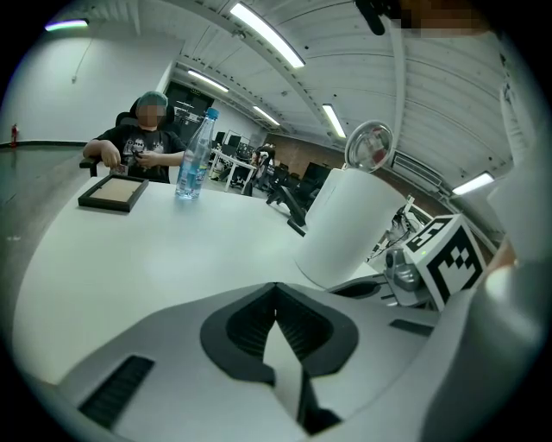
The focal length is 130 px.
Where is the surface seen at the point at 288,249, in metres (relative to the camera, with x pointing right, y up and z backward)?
(0.032, -0.069, -0.319)

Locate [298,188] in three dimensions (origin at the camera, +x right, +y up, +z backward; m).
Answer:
(0.742, 1.041, -4.040)

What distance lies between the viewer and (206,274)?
6.32 inches

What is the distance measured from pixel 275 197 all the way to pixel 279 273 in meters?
0.38

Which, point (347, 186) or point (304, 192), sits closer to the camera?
point (347, 186)

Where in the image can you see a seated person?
(142, 142)

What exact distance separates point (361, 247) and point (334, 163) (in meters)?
4.55

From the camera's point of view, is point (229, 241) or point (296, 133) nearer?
point (229, 241)

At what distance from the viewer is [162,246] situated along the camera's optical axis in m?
0.15

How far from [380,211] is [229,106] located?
5992 mm

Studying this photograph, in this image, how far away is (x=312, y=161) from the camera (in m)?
4.26

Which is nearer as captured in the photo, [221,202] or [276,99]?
[221,202]

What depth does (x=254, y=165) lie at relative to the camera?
3291 millimetres

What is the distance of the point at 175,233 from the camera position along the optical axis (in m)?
0.19

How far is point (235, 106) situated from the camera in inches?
149.17

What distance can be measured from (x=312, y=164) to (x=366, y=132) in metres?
4.46

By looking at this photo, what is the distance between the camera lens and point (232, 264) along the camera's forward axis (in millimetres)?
199

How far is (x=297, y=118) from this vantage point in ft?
12.03
